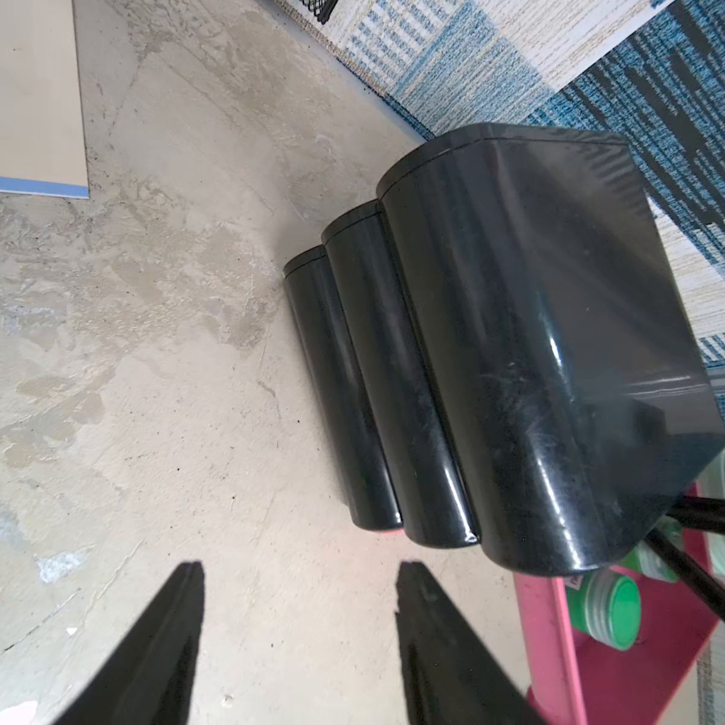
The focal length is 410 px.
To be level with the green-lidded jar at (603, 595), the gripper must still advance 0.071 m.
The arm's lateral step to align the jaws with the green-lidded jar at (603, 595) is 0.154 m right.
